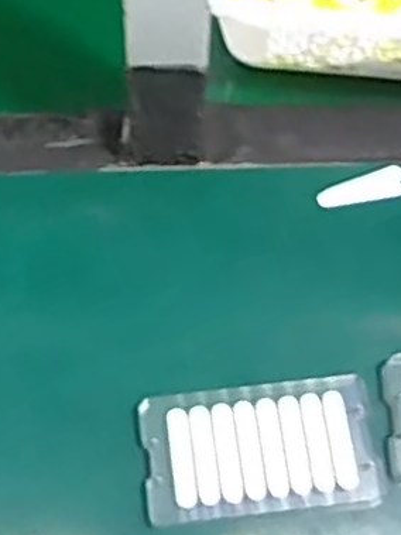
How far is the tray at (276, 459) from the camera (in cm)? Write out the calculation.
Edge pixels: (144, 488), (381, 462)
Real span ≈ 12.6 cm
Apparent span = sqrt((381 - 144)^2 + (488 - 462)^2) = 238 px
Focal length ≈ 880 px
Depth = focal length * real span / apparent span = 880 * 12.6 / 238 = 46.6 cm
